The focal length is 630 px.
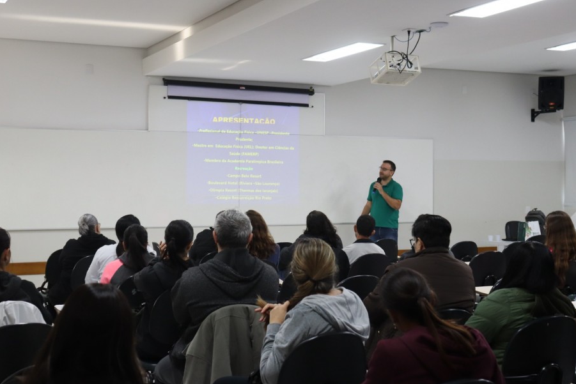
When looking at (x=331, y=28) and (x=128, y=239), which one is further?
(x=331, y=28)

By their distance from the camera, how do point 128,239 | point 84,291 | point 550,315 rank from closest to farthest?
1. point 84,291
2. point 550,315
3. point 128,239

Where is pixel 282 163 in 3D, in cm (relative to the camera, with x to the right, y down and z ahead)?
(-8, -38, 840)

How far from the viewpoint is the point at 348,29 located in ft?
17.8

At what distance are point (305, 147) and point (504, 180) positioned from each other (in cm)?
352

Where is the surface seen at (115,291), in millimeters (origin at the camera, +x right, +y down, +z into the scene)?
(-404, 233, 1474)

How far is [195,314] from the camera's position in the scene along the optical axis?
2756 mm

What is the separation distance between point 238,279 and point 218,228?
0.99 ft

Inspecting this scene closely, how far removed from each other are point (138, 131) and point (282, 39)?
2647mm

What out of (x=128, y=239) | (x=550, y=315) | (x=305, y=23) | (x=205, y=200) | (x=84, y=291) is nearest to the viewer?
(x=84, y=291)

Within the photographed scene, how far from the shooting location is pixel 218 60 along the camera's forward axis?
22.6 ft

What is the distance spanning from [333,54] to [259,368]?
4.69 m

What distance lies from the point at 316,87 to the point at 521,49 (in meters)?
2.66

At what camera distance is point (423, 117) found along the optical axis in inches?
370

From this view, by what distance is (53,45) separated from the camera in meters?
7.32

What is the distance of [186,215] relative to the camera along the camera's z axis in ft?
26.1

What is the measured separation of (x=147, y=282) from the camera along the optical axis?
3.30 meters

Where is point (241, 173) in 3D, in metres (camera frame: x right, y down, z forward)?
(-0.60, -0.24, 8.21)

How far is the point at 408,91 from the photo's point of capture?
928 cm

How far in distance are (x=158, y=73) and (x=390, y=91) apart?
135 inches

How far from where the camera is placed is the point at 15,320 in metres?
2.70

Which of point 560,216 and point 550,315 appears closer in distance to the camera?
point 550,315

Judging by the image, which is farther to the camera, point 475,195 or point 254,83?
point 475,195
